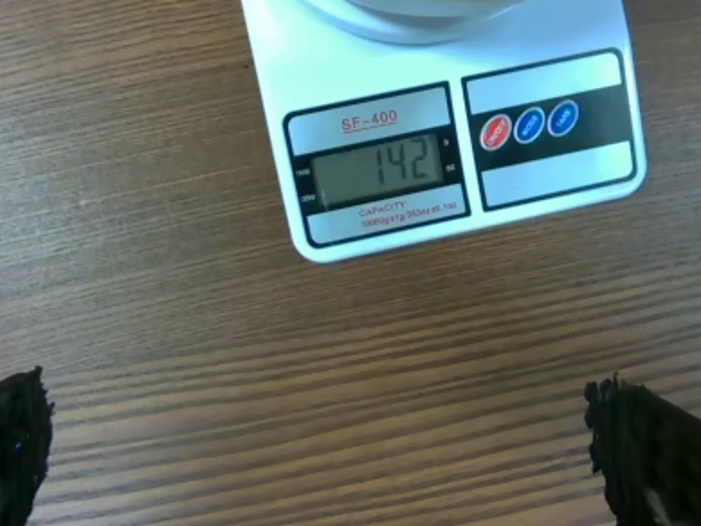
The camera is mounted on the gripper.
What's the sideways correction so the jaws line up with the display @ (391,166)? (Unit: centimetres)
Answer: right: 2.3
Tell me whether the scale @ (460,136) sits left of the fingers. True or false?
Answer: False.
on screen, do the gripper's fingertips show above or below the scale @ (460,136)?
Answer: Below.
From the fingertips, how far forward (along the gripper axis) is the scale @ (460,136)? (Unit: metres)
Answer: 0.154
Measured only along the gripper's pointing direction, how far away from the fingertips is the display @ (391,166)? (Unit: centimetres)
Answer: 14.8
